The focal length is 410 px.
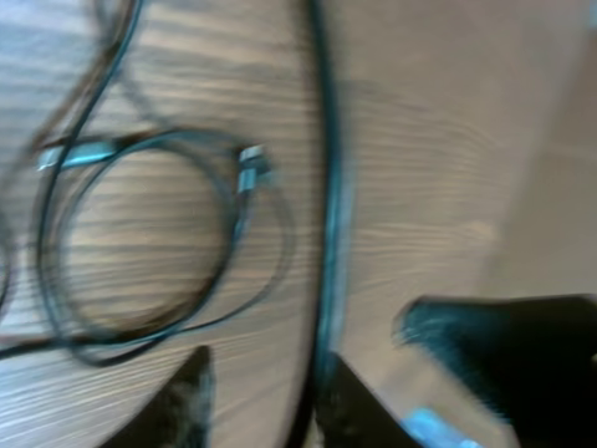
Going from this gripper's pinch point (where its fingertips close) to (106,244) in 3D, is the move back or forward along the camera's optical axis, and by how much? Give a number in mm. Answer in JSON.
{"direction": "forward", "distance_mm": 106}

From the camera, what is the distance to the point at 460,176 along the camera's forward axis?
53.1 centimetres

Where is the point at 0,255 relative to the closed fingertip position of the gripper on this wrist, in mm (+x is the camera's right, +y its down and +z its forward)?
(-122, -20, 71)

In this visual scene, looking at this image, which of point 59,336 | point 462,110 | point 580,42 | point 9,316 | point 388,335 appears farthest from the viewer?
point 580,42

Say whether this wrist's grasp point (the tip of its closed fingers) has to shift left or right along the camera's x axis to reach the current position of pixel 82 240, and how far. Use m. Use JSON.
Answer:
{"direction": "left", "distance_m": 0.098}

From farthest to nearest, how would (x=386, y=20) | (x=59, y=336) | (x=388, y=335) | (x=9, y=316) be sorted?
(x=388, y=335) → (x=386, y=20) → (x=59, y=336) → (x=9, y=316)

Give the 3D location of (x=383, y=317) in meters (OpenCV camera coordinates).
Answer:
(0.107, 0.119, 0.521)

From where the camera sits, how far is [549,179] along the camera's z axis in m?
0.772

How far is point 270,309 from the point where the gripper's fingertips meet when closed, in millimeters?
238

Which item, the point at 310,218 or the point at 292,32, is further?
the point at 310,218

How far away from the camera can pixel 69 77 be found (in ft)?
0.528

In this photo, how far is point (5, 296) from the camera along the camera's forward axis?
173 millimetres

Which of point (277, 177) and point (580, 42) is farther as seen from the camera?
point (580, 42)

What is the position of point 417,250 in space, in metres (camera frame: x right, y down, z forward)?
(0.148, 0.034, 0.516)

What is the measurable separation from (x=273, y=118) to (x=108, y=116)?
0.344ft

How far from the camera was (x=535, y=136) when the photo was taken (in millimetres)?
724

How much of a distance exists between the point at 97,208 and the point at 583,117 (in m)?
0.830

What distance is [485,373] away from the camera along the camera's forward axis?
17.6cm

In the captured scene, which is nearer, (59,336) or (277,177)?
(59,336)

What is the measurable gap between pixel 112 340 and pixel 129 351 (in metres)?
0.017

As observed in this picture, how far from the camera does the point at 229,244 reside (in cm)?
26.7

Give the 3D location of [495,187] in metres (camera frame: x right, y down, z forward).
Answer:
(0.312, -0.058, 0.660)

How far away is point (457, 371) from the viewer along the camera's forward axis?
17.7 centimetres

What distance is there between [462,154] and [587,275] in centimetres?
41.7

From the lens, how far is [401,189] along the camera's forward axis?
0.422 metres

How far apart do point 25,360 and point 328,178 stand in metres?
0.231

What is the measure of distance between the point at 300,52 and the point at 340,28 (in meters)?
0.040
